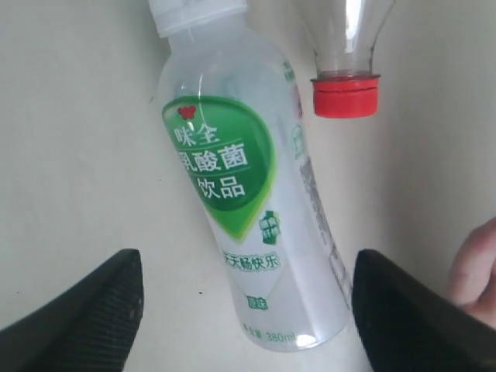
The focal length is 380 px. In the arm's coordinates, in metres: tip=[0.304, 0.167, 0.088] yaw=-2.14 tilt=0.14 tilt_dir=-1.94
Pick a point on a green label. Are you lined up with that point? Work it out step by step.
Green label: pixel (221, 139)
Going straight down, the gripper lands at: (229, 209)
Error right in the image ≈ -0.004 m
Error up in the image ≈ 0.032 m
Image right, in the arm's axes = (cos(yaw), sin(yaw)) = (cos(-2.14), sin(-2.14)) = (-0.539, -0.842)
Image up, in the arm's axes = (-sin(yaw), cos(yaw)) = (0.842, -0.539)
Move = error right × image right + error up × image up = -0.004 × (-0.539, -0.842) + 0.032 × (0.842, -0.539) = (0.029, -0.014) m
Target = tip + move = (0.304, 0.167) + (0.029, -0.014) = (0.333, 0.153) m
Distance to move = √(0.029² + (-0.014)²) = 0.032 m
Lined up (within 0.02 m)? 0.032 ≥ 0.02, so no
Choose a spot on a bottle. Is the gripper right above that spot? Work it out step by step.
Bottle: pixel (228, 96)
Going straight down, the gripper lands at: (229, 209)
Error right in the image ≈ -0.002 m
Error up in the image ≈ 0.049 m
Image right, in the arm's axes = (cos(yaw), sin(yaw)) = (cos(-2.14), sin(-2.14)) = (-0.539, -0.842)
Image up, in the arm's axes = (-sin(yaw), cos(yaw)) = (0.842, -0.539)
Move = error right × image right + error up × image up = -0.002 × (-0.539, -0.842) + 0.049 × (0.842, -0.539) = (0.042, -0.025) m
Target = tip + move = (0.304, 0.167) + (0.042, -0.025) = (0.346, 0.142) m
Distance to move = √(0.042² + (-0.025)²) = 0.049 m
Lined up (within 0.02 m)? 0.049 ≥ 0.02, so no
